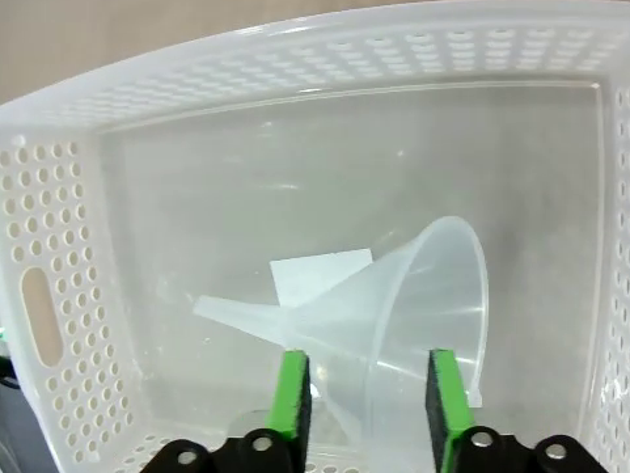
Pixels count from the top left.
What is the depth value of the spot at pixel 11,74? 10.7 in
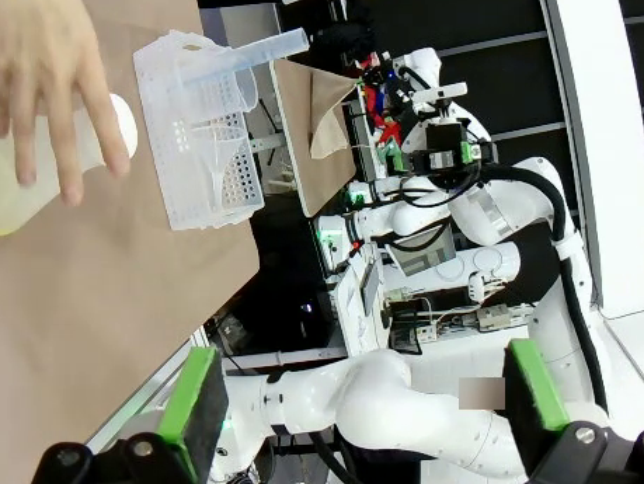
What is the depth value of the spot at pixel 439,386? 161.0 in
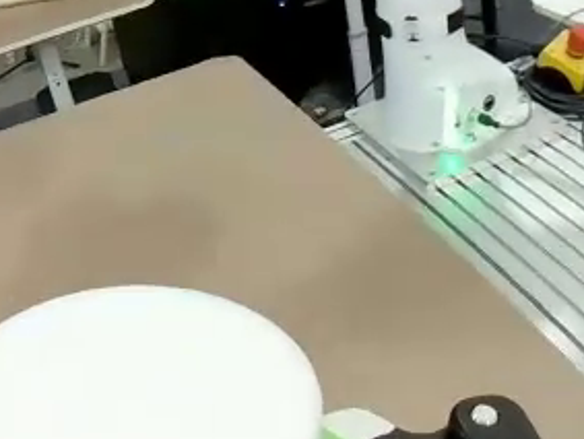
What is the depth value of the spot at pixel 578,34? 39.4 in
